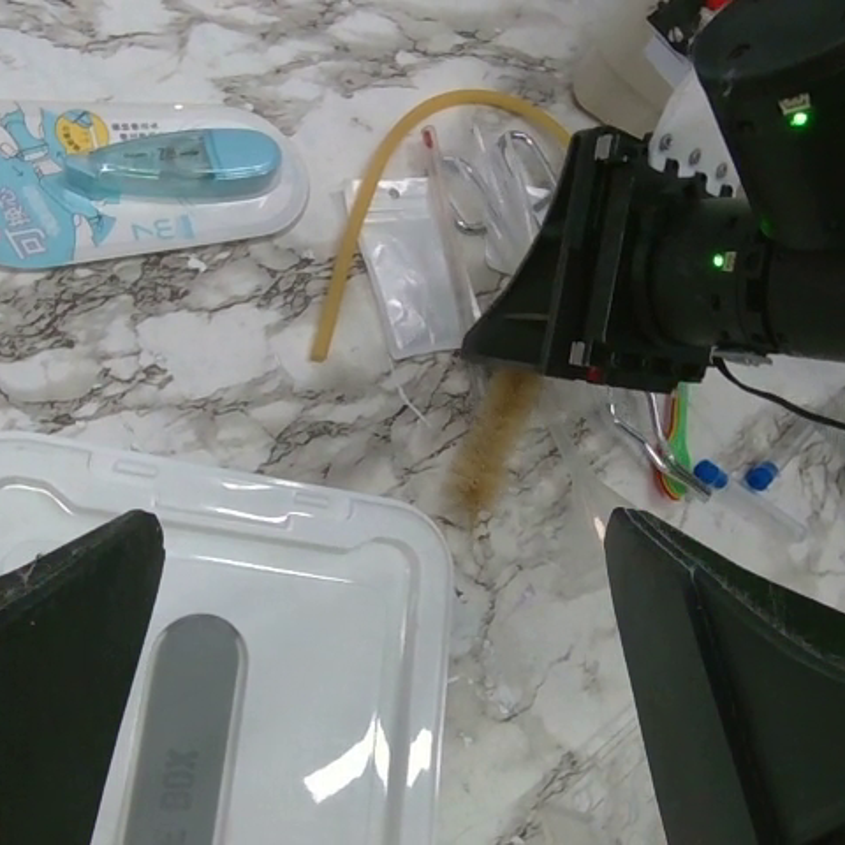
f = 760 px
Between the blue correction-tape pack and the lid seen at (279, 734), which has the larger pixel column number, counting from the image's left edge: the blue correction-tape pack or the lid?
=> the lid
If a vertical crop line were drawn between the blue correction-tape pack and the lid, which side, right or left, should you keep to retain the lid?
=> right
